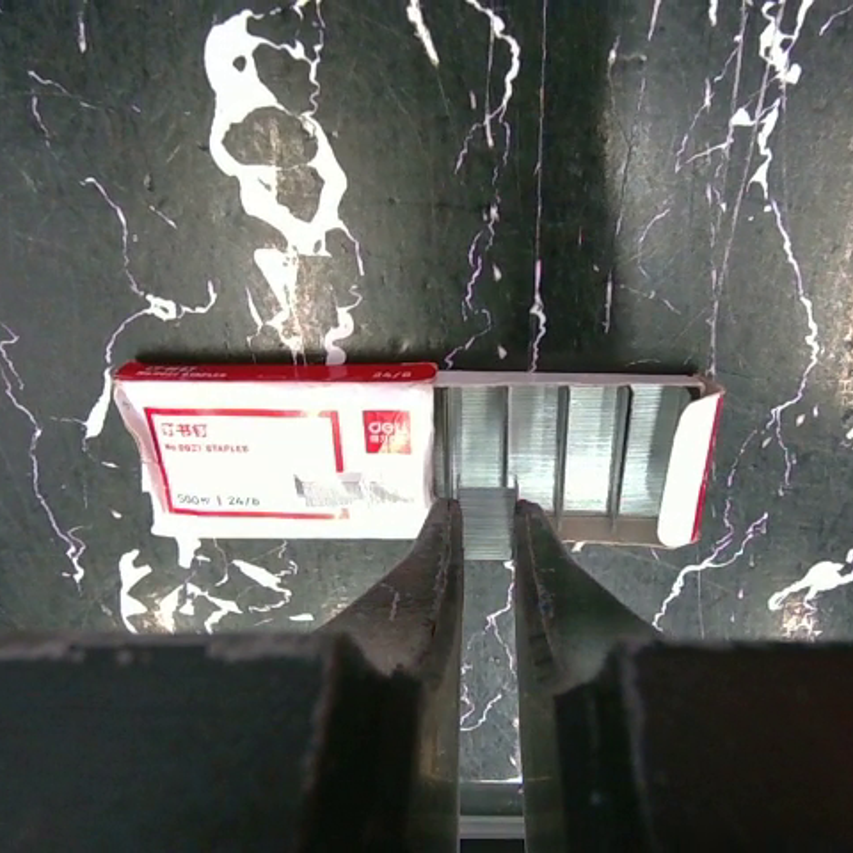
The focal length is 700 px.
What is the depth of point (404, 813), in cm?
6.3
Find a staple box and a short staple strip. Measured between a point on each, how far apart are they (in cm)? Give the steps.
Staple box: at (274, 471), depth ≈ 15.3 cm
Short staple strip: at (487, 542), depth ≈ 15.5 cm
Gap in the image plane ≈ 4.9 cm
Depth gap = 15.5 − 15.3 = 0.2 cm
Distance = √(gap in the image plane² + depth gap²) = √(4.9² + 0.2²) = 4.9 cm
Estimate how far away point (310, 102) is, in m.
0.131
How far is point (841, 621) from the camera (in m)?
0.183
